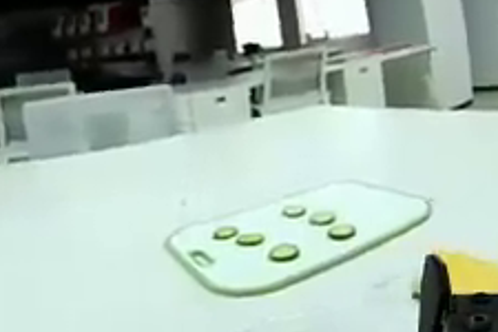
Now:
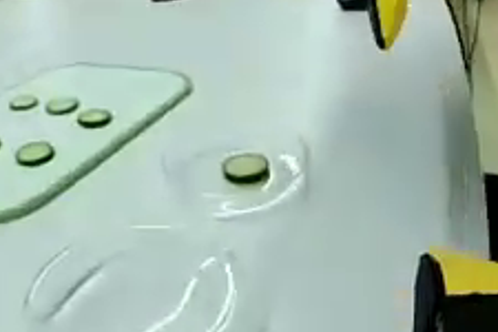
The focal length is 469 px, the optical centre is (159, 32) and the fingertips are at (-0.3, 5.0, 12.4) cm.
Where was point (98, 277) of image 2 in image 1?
out of view
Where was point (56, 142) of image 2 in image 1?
[304, 246]
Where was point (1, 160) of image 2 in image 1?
[258, 252]
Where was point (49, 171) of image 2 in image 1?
[291, 267]
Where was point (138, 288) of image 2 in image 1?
out of view
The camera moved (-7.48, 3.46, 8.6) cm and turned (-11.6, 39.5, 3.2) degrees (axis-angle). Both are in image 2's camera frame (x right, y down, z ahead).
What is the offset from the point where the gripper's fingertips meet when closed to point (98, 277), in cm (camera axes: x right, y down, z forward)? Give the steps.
Same point in image 1: out of view, so can't triangulate
Depth ≈ 22.3 cm
Right of the camera ≈ -3.2 cm
Down from the camera ≈ 13.0 cm
From the fingertips = (right, down, depth) − fingertips = (-3.2, 13.0, 22.3) − (-0.3, 5.0, 12.4) = (-2.9, 8.0, 9.9) cm
Between the fingers? no
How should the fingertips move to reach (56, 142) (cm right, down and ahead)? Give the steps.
Same point in image 1: (304, 246)
Lens distortion: too large to triangulate
Depth ≈ 37.5 cm
Right of the camera ≈ -8.6 cm
Down from the camera ≈ 9.1 cm
From the fingertips = (right, down, depth) − fingertips = (-8.6, 9.1, 37.5) − (-0.3, 5.0, 12.4) = (-8.3, 4.1, 25.1) cm
Between the fingers? no
